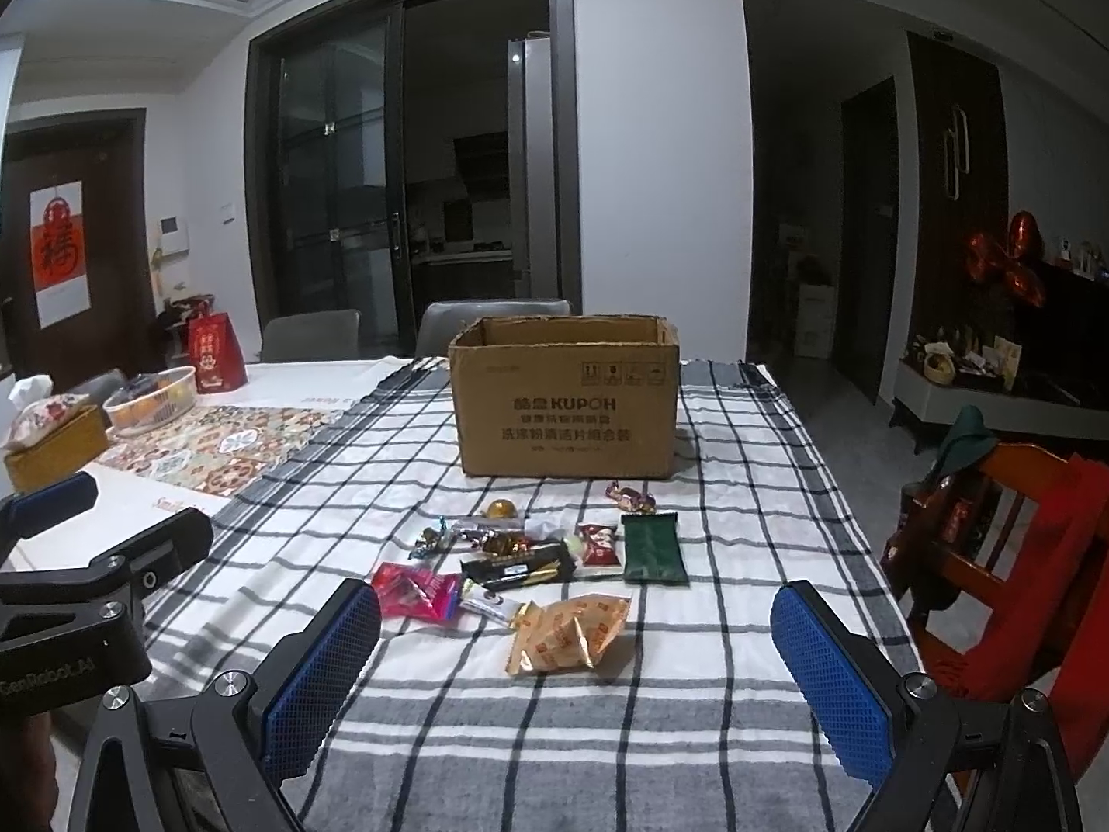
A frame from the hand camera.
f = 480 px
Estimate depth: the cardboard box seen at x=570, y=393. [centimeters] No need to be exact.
~47 cm

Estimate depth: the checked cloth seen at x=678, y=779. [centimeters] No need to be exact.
~21 cm

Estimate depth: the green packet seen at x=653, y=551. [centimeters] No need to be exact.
~39 cm

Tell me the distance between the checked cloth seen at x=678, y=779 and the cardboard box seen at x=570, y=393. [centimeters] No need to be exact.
~36 cm

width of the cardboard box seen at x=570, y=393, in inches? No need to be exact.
~9 in

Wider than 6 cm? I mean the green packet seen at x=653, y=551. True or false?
False

